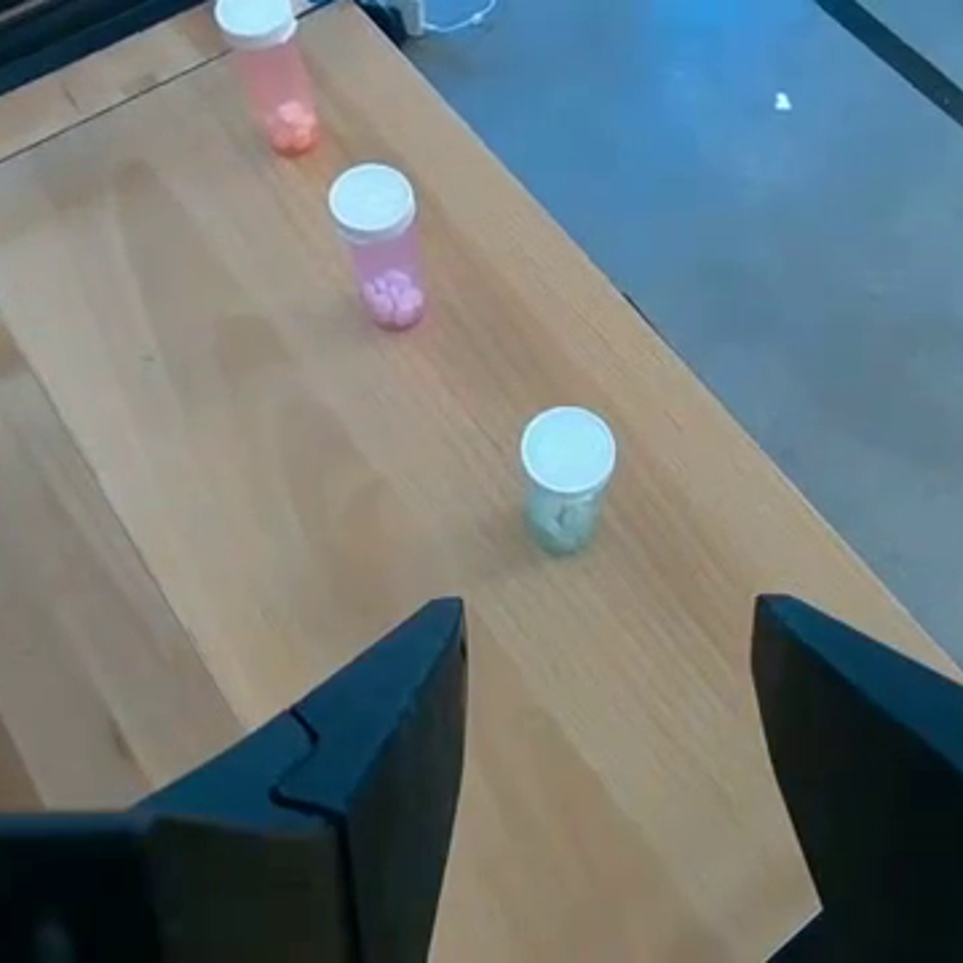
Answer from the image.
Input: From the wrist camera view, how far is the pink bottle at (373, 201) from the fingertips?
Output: The pink bottle at (373, 201) is located 8.1 inches from the end effector's fingertips.
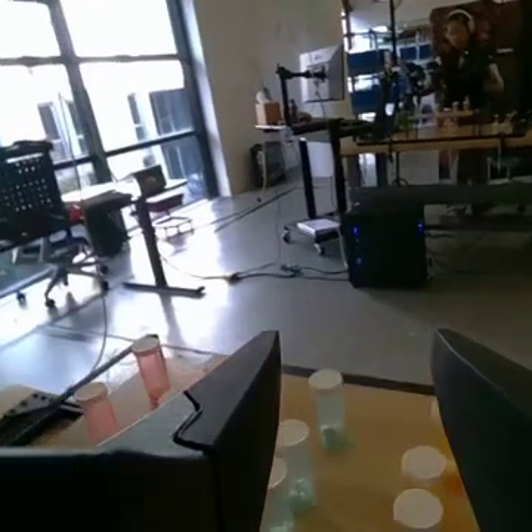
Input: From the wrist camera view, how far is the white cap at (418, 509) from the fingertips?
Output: The white cap at (418, 509) is located 7.9 inches from the end effector's fingertips.
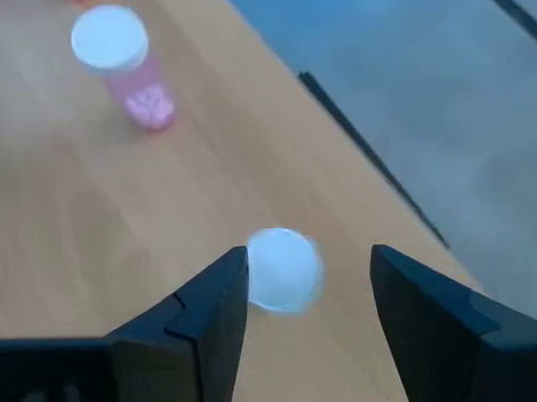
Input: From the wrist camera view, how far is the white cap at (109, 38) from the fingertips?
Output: The white cap at (109, 38) is located 4.3 inches from the end effector's fingertips.
